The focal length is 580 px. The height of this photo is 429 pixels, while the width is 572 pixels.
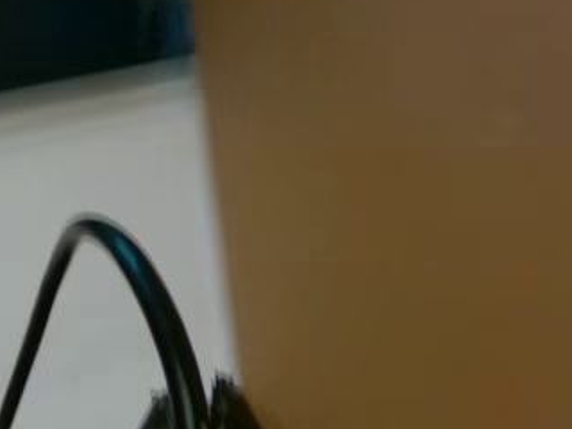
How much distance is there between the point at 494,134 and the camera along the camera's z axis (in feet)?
1.18

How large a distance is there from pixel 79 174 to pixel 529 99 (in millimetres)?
371

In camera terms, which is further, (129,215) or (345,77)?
(129,215)

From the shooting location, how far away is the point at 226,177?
58.0cm

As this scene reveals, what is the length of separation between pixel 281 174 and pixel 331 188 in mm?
60

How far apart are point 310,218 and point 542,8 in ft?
0.78

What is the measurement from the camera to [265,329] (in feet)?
1.98

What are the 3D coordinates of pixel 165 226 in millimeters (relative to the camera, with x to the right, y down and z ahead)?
(-127, 12, 594)

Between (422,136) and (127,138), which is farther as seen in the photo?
(127,138)

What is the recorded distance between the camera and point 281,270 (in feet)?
1.82

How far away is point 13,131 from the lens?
0.47 metres

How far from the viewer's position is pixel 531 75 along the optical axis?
0.33 meters

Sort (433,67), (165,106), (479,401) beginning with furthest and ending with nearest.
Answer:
(165,106) → (479,401) → (433,67)

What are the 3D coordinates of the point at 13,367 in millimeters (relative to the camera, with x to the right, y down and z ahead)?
(-254, 143, 505)

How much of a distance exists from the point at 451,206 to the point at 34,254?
1.158 feet

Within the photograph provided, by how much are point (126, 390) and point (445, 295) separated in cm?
35.4

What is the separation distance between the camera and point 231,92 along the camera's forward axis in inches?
21.00

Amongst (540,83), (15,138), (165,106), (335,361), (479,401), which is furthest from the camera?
(165,106)

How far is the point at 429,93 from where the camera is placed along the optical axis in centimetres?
38.3

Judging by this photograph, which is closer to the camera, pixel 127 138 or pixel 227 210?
pixel 127 138

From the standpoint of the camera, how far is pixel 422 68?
38.2cm

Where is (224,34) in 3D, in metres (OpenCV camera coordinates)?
(-0.056, -0.159, 0.519)

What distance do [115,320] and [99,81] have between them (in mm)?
238
